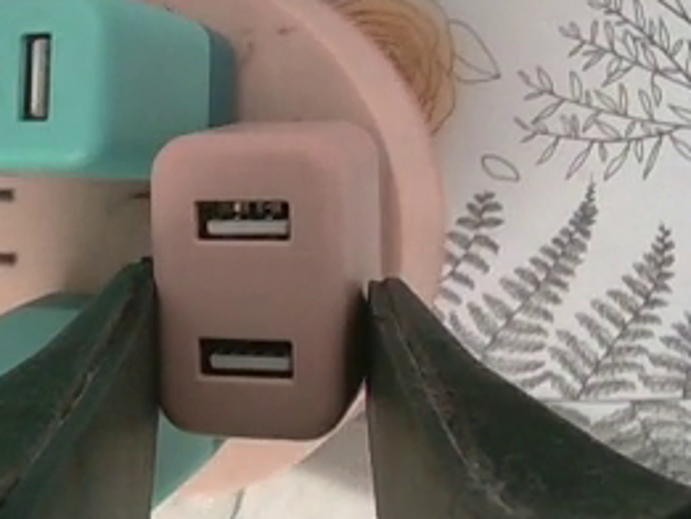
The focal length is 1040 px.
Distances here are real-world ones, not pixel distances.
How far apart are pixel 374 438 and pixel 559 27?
0.117 meters

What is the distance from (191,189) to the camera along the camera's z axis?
0.125 m

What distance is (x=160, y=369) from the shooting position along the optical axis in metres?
0.130

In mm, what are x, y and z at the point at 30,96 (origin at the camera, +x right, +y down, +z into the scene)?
(-40, -21, 128)

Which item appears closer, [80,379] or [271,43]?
[80,379]

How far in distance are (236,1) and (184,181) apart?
2.19 inches

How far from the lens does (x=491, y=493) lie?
7.5cm

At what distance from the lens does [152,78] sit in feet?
0.452

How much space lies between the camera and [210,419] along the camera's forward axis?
0.130m

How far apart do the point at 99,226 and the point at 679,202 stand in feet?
0.417

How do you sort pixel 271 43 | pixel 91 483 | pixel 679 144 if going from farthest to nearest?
1. pixel 679 144
2. pixel 271 43
3. pixel 91 483

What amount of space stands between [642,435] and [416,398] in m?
0.165

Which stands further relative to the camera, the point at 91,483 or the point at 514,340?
the point at 514,340

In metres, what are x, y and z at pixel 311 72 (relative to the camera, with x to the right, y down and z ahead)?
(-0.006, -0.031, 0.170)

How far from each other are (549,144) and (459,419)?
0.148m

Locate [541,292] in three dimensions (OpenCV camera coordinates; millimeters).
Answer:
(44, 7, 243)

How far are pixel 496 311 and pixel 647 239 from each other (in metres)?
0.037

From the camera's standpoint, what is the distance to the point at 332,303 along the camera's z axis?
0.127 meters

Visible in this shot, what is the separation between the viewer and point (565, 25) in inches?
8.79

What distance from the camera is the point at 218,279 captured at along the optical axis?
5.01 inches

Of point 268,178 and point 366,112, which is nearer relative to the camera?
point 268,178

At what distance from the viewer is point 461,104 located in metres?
0.232

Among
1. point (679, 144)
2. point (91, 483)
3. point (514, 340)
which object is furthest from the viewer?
point (514, 340)
